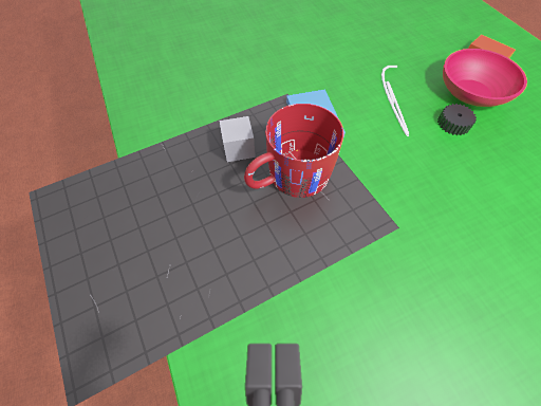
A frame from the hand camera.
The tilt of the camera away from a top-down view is 31°.
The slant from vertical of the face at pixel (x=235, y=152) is 0°.
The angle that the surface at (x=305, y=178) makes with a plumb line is 3°.
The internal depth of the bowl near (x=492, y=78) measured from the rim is 1.4 in.
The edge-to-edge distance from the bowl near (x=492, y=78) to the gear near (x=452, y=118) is 0.3 in.
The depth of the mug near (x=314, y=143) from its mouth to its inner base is 3.2 in.
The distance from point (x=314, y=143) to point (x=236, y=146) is 4.2 in.
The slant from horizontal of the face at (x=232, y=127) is 0°.
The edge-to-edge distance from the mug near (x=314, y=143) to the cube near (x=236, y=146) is 0.9 in.
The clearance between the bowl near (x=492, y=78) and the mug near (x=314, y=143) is 8.9 in.
